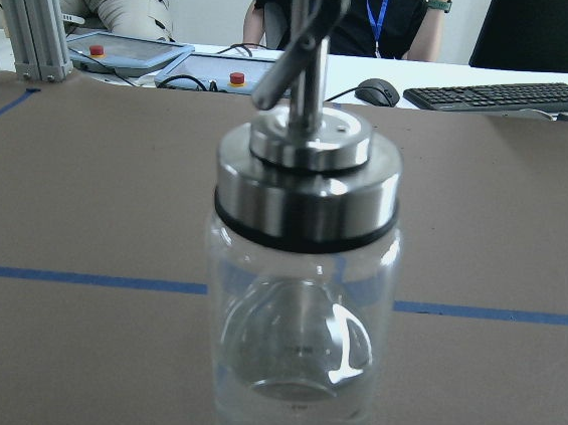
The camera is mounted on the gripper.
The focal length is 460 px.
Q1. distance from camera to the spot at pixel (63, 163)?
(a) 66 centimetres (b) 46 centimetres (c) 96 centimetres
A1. (b)

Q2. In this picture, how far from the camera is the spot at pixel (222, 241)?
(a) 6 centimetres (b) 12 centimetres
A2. (b)

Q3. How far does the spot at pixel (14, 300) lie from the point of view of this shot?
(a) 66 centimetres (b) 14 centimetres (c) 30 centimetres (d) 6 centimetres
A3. (c)

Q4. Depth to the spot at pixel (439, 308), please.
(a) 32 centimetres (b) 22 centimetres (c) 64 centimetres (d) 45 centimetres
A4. (a)

